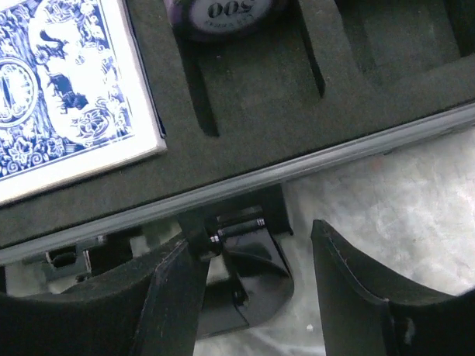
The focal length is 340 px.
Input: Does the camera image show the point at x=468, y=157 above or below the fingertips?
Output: above
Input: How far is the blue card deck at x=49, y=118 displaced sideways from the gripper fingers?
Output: left 6.7 centimeters
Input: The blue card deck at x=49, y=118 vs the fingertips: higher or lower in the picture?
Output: higher
